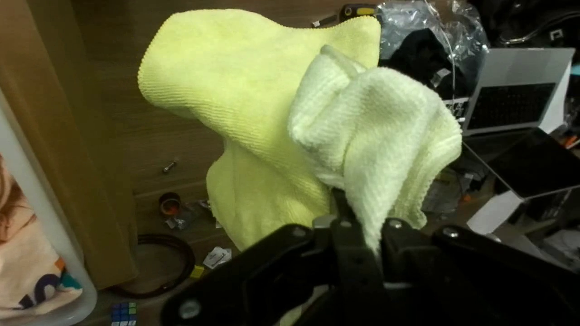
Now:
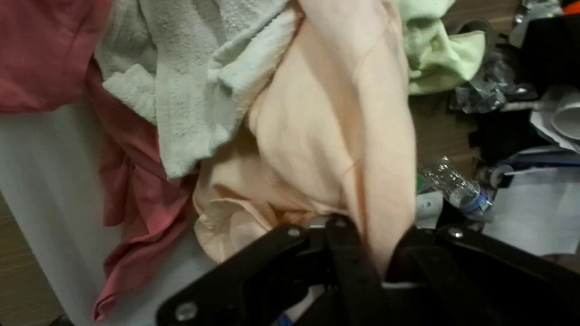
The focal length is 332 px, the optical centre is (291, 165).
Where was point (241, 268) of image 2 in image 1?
on the gripper
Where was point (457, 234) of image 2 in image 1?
on the gripper
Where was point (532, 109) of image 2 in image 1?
hidden
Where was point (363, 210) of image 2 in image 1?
moved
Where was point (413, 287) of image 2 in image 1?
on the gripper
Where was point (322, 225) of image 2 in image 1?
on the gripper
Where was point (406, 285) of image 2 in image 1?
on the gripper
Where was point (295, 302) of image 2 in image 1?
on the gripper
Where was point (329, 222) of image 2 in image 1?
on the gripper
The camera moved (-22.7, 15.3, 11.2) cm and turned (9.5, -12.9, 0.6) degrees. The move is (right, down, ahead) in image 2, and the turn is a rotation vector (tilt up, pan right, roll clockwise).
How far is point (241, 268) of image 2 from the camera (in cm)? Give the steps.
In image 1: it moves with the camera, so can't triangulate
Estimated depth ≈ 10.0 cm
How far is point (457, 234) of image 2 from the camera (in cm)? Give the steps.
In image 1: it moves with the camera, so can't triangulate
Estimated depth ≈ 11.8 cm
